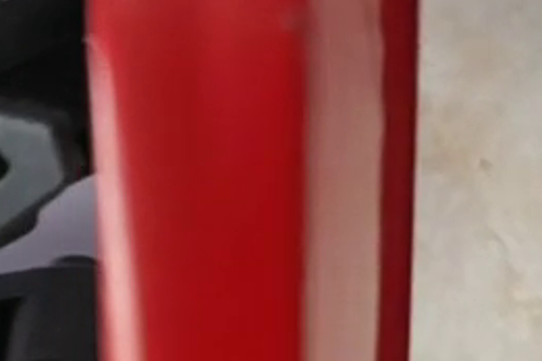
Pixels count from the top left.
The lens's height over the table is 23.5 centimeters.
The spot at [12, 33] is 20.3 centimeters above the table.
